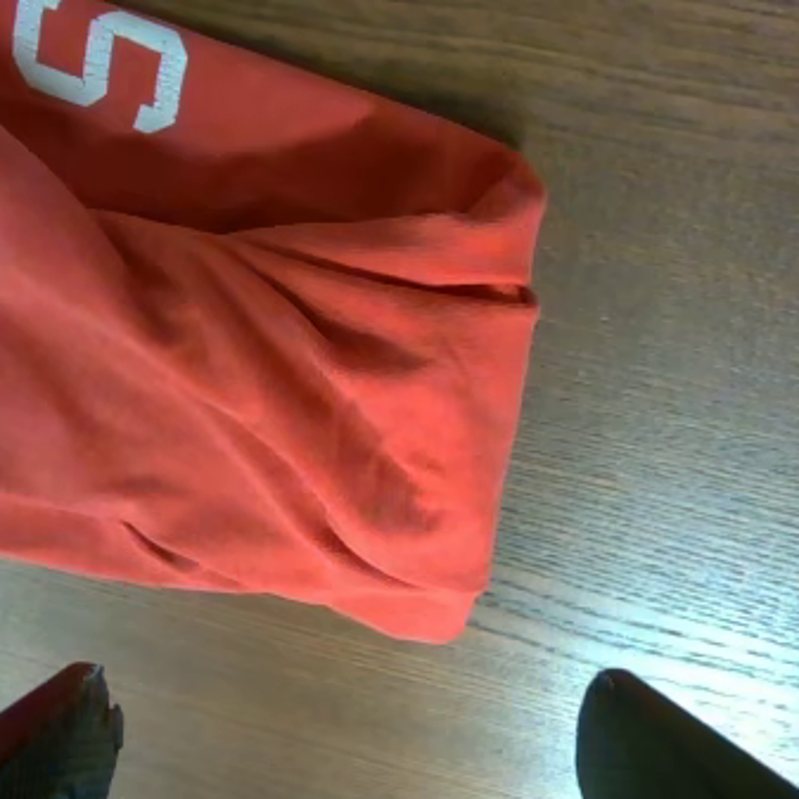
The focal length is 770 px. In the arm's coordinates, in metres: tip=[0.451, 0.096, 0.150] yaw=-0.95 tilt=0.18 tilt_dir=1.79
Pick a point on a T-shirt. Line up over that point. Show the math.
T-shirt: at (62, 304)
Spot straight below the gripper: (419, 410)
Offset right in the picture ~ -0.093 m
Offset up in the picture ~ 0.025 m
Picture right, in the arm's axes = (cos(yaw), sin(yaw)) = (cos(-0.95), sin(-0.95)) = (0.582, -0.813)
Picture up, in the arm's axes = (-sin(yaw), cos(yaw)) = (0.813, 0.582)
Move = offset right * picture right + offset up * picture up = -0.093 * (0.582, -0.813) + 0.025 * (0.813, 0.582) = (-0.034, 0.090) m
Goal = tip + move = (0.451, 0.096) + (-0.034, 0.090) = (0.417, 0.186) m
Distance to move = sqrt((-0.034)**2 + 0.090**2) = 0.096 m
Already lined up (within 0.02 m)? 0.096 >= 0.02, so no
